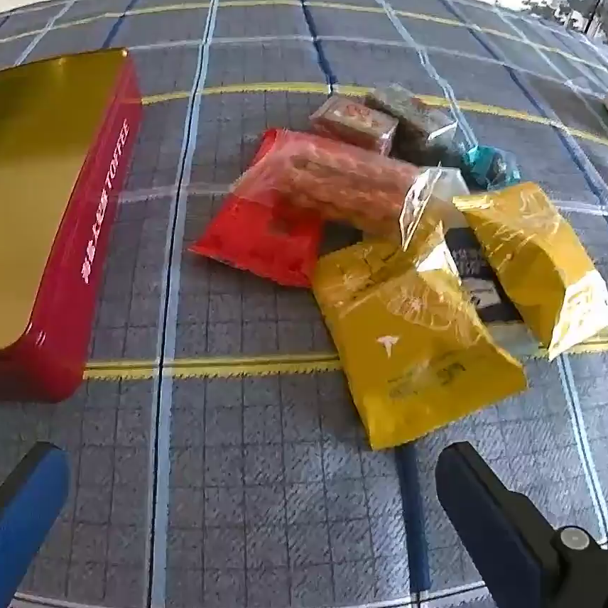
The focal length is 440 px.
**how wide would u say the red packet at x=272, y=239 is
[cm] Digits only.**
5.6

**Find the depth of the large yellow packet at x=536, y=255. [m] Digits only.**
0.175

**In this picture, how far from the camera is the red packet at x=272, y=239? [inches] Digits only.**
8.5

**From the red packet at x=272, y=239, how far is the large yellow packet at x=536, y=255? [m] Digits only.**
0.132

